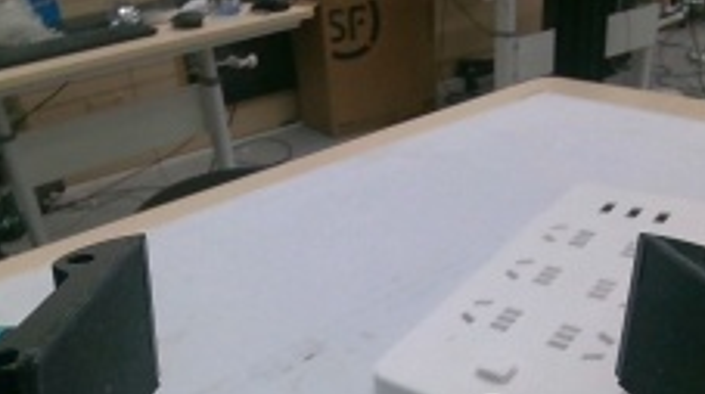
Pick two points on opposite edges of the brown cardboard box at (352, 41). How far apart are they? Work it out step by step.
True size ≈ 56.3 cm
Edge pixels: (296, 41), (433, 41)
Size in pixels = 433 − 296 = 137 px
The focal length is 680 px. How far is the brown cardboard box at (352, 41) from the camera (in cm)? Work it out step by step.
Depth = focal length × true size ÷ size in pixels = 680 × 56.3 ÷ 137 = 279.4 cm
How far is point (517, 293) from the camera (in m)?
0.30
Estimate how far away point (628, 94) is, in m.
0.64
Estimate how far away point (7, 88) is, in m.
1.28
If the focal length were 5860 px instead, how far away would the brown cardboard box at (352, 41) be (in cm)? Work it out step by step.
Depth = focal length × true size ÷ size in pixels = 5860 × 56.3 ÷ 137 = 2408.2 cm
